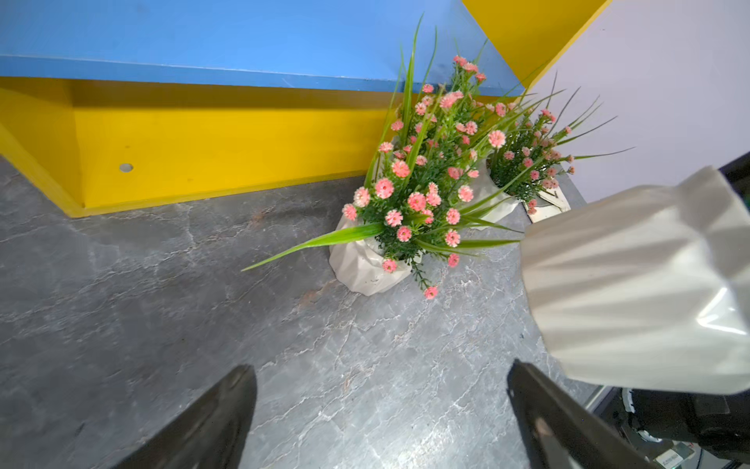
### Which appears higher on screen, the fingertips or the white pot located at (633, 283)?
the white pot located at (633, 283)

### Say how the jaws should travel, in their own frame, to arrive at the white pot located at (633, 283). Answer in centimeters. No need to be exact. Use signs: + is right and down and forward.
(+11, -2, +3)

